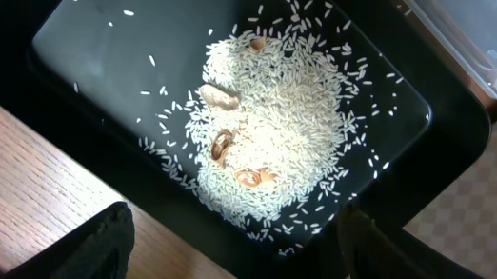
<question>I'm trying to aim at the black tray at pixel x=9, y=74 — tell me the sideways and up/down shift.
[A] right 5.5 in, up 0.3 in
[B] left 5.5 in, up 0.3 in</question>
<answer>[B] left 5.5 in, up 0.3 in</answer>
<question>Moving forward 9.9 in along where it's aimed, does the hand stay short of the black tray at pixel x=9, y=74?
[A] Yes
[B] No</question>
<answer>[B] No</answer>
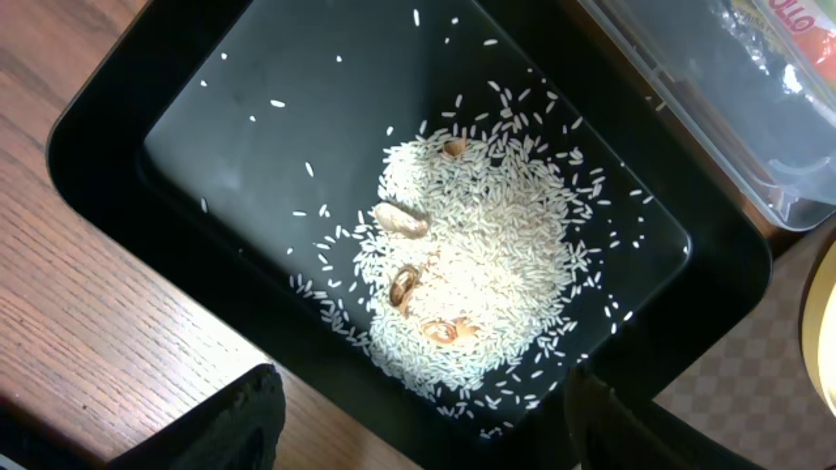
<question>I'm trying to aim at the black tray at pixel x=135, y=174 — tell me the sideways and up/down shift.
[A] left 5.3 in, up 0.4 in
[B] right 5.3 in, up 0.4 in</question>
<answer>[A] left 5.3 in, up 0.4 in</answer>
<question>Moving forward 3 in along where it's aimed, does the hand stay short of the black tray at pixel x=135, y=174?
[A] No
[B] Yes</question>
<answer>[B] Yes</answer>
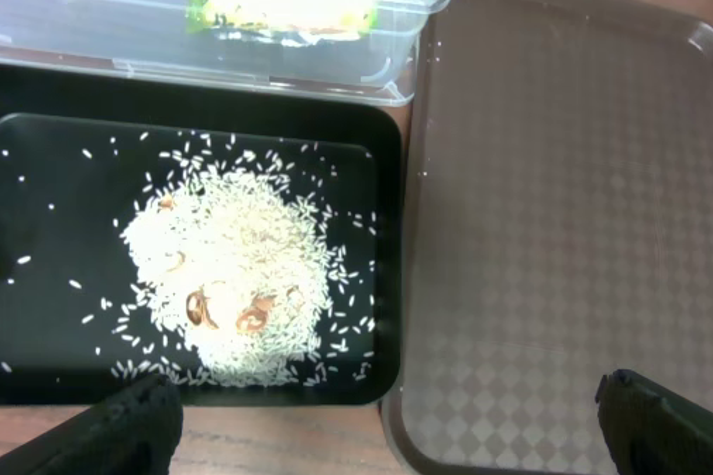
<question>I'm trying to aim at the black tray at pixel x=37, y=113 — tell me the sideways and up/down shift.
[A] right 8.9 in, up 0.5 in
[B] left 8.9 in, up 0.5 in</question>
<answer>[B] left 8.9 in, up 0.5 in</answer>
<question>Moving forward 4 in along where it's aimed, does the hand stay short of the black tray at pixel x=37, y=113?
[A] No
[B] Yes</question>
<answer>[B] Yes</answer>
